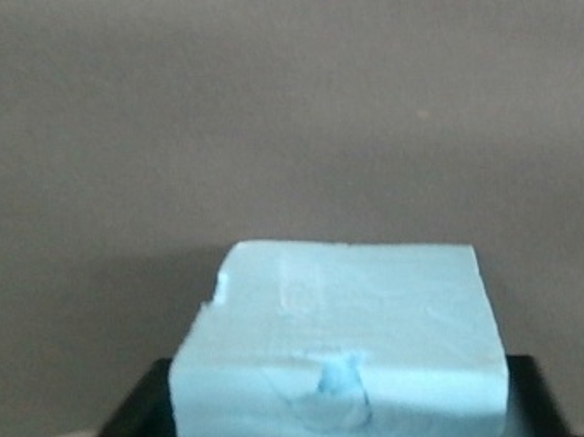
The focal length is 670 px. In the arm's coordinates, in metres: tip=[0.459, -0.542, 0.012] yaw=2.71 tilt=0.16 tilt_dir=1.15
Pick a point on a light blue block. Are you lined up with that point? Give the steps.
Light blue block: at (340, 401)
Spot straight below the gripper: (347, 410)
Error right in the picture ≈ 0.002 m
Error up in the picture ≈ 0.027 m
Picture right, in the arm's axes = (cos(yaw), sin(yaw)) = (cos(2.71), sin(2.71)) = (-0.908, 0.418)
Picture up, in the arm's axes = (-sin(yaw), cos(yaw)) = (-0.418, -0.908)
Move = error right · picture right + error up · picture up = 0.002 · (-0.908, 0.418) + 0.027 · (-0.418, -0.908) = (-0.013, -0.024) m
Goal = tip + move = (0.459, -0.542) + (-0.013, -0.024) = (0.446, -0.566) m
Length of the move = √((-0.013)² + (-0.024)²) = 0.027 m
Lined up (within 0.02 m)? 0.027 ≥ 0.02, so no
